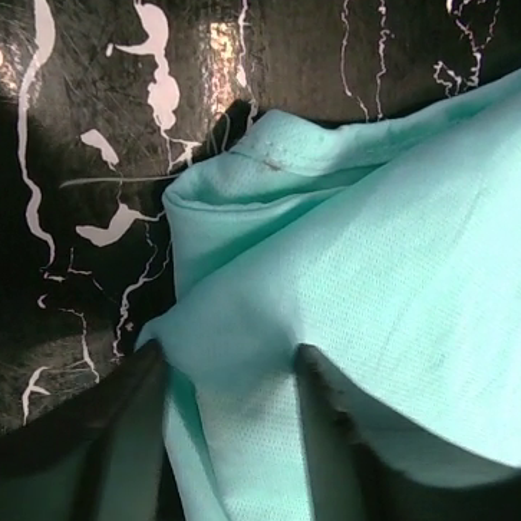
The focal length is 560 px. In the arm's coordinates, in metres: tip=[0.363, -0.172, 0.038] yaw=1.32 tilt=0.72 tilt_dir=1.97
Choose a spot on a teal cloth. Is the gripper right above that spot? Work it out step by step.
Teal cloth: pixel (435, 244)
Spot straight below the gripper: (231, 357)
Gap right in the image ≈ 0.074 m
Gap up in the image ≈ 0.019 m
Image right, in the arm's axes = (cos(yaw), sin(yaw)) = (cos(1.32), sin(1.32)) = (0.248, 0.969)
Image up, in the arm's axes = (-sin(yaw), cos(yaw)) = (-0.969, 0.248)
Move = gap right · image right + gap up · image up = 0.074 · (0.248, 0.969) + 0.019 · (-0.969, 0.248) = (0.000, 0.076) m
New position = tip + move = (0.363, -0.172) + (0.000, 0.076) = (0.363, -0.096) m
Length of the move = √(0.000² + 0.076²) = 0.076 m
Lined up (within 0.02 m)? 0.076 ≥ 0.02, so no
